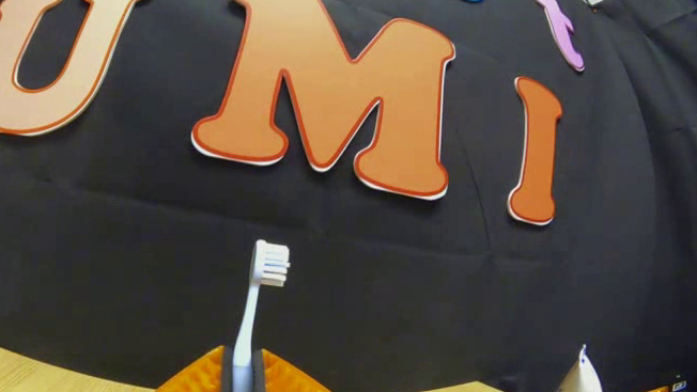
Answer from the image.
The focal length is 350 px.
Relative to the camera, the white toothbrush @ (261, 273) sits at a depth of 6.1 in.
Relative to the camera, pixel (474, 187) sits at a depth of 21.5 in.
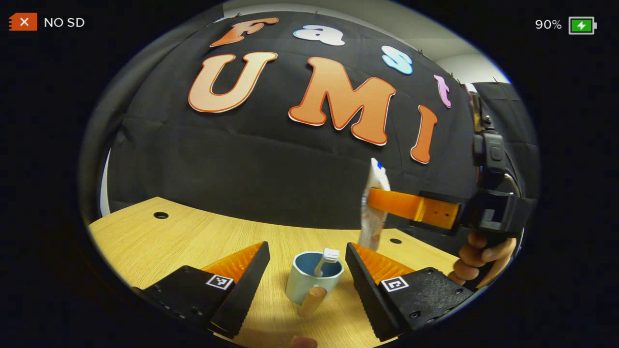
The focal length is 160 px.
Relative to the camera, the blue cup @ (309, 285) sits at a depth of 6.8 in.
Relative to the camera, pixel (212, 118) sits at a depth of 15.5 in.
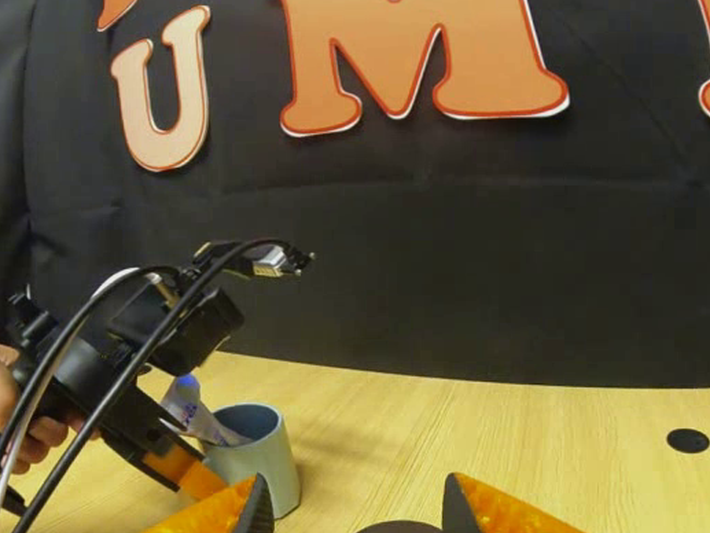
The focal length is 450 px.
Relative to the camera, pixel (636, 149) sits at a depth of 14.8 in.
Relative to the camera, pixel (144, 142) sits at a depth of 27.1 in.
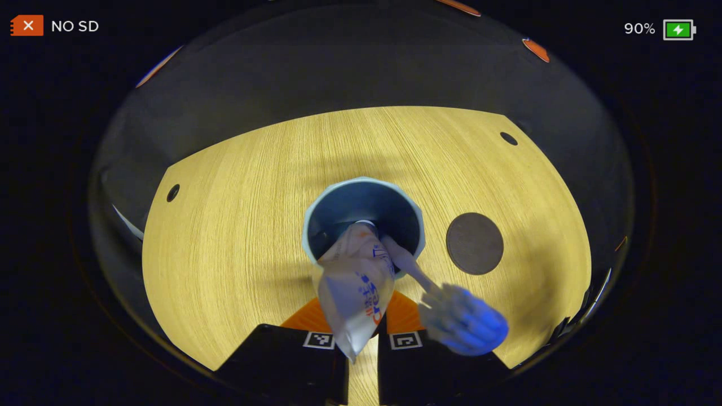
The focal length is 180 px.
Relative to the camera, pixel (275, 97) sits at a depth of 9.8 in.
